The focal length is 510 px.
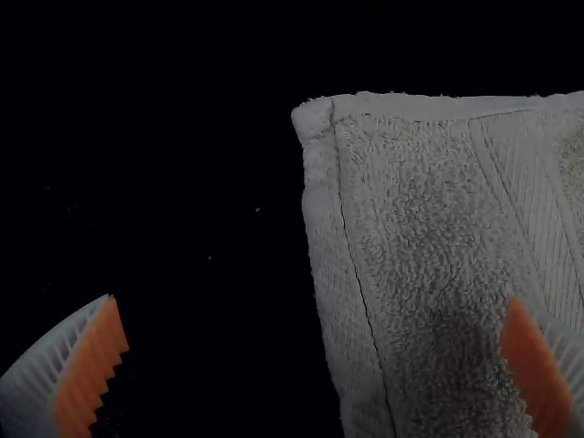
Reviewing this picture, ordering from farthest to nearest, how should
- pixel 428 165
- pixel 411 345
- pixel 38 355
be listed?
pixel 428 165, pixel 411 345, pixel 38 355

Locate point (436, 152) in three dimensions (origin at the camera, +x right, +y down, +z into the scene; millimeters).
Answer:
(37, -24, 153)

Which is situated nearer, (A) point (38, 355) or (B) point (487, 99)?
(A) point (38, 355)

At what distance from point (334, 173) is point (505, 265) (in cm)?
5.8

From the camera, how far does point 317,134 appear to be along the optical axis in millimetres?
155

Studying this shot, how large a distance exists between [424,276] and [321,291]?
1.14 inches

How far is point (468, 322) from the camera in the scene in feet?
0.436

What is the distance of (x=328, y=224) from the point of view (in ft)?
0.469

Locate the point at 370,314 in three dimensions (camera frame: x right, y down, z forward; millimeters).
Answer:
(14, 23, 133)

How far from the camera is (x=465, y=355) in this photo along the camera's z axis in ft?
0.424

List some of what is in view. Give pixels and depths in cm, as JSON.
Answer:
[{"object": "towel", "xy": [430, 227], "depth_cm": 14.2}]

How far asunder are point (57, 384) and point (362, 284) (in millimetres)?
85

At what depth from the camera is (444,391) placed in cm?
12.5

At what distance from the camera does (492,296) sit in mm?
136

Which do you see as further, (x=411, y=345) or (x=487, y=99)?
(x=487, y=99)

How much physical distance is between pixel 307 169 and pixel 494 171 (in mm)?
60

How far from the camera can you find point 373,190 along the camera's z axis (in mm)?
146

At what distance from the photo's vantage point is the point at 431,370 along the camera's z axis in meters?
0.128
